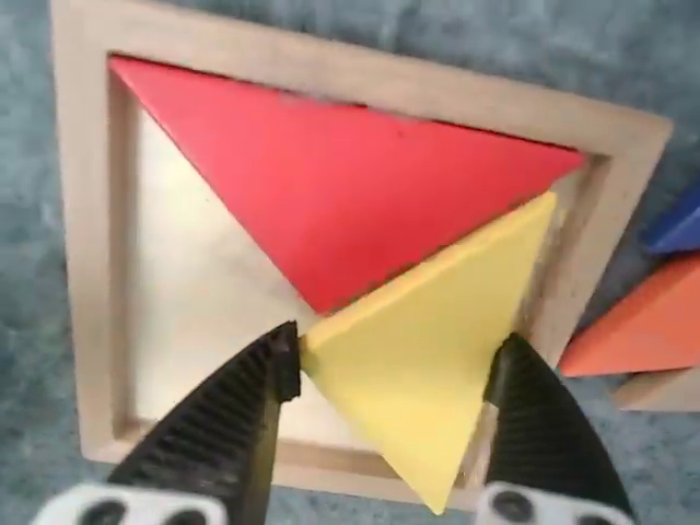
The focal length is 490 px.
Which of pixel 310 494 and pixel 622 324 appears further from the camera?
pixel 310 494

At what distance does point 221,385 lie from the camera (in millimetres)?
99

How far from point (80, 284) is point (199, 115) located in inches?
2.08

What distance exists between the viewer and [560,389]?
0.100m

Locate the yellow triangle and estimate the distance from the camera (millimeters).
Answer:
[427,410], 123 millimeters

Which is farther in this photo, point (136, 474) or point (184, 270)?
point (184, 270)

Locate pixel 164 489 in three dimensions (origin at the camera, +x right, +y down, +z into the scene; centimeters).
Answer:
(-3.0, 3.5, 7.6)

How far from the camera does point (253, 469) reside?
8.2cm

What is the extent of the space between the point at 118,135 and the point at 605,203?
0.104m

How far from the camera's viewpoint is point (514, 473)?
82 millimetres

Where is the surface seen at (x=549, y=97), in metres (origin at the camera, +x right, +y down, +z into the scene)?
(0.037, -0.032, 0.096)

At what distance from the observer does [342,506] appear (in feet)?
0.535

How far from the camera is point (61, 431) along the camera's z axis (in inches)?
5.90

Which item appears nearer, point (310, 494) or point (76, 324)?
point (76, 324)

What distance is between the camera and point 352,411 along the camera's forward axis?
0.394ft

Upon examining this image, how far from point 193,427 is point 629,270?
106 millimetres

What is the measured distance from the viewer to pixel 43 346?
0.136m

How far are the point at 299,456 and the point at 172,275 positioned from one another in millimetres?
65
